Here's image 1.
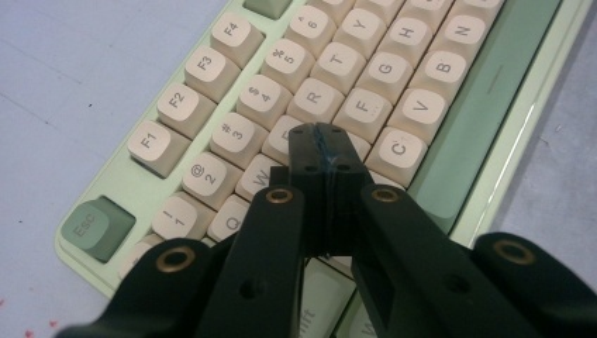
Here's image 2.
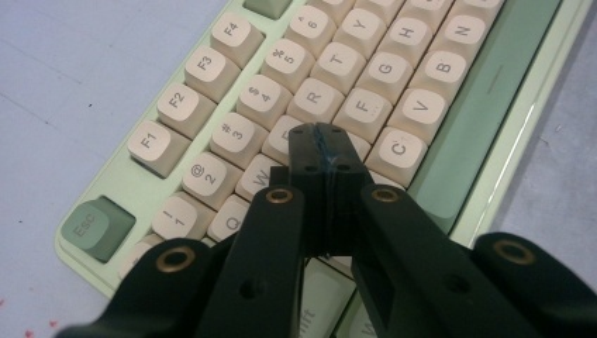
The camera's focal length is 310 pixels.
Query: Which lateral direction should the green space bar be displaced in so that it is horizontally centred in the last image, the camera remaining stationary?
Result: left
